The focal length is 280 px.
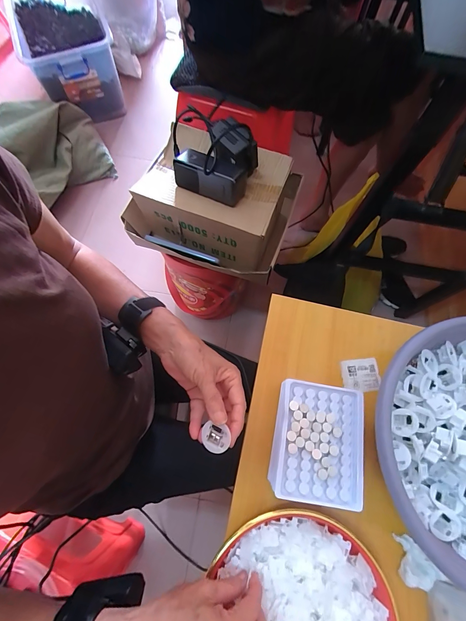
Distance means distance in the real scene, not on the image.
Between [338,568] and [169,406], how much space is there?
1.178 feet

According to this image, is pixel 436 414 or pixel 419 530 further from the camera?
pixel 436 414

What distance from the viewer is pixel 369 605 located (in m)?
0.31

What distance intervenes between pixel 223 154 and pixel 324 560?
0.60 meters

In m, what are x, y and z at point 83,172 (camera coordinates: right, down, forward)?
(-0.566, -0.517, 1.099)

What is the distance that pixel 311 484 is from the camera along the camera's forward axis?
0.31 m

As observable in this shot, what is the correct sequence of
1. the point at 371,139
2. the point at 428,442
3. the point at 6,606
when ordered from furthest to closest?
the point at 371,139
the point at 428,442
the point at 6,606

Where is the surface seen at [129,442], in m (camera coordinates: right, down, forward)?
(-0.146, 0.187, 0.395)

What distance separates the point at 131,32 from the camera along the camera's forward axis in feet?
3.91

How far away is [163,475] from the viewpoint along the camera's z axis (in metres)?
0.42

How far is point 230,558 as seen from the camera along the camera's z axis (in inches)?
12.62

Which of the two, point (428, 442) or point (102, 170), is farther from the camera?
point (102, 170)

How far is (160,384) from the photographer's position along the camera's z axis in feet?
1.86

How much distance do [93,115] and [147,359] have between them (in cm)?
117.7

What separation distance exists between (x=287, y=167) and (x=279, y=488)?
52.3cm

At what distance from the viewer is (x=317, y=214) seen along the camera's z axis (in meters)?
1.06

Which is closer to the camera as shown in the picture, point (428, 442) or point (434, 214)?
point (428, 442)

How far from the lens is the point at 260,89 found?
0.64 metres

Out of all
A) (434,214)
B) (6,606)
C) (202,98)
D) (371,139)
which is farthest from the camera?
(371,139)

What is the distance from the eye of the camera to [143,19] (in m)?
1.20

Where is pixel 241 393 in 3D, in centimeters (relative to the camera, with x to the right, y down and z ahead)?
(1.0, 9.3, 31.4)

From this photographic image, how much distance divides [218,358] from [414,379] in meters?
0.25

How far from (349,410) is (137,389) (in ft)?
0.95
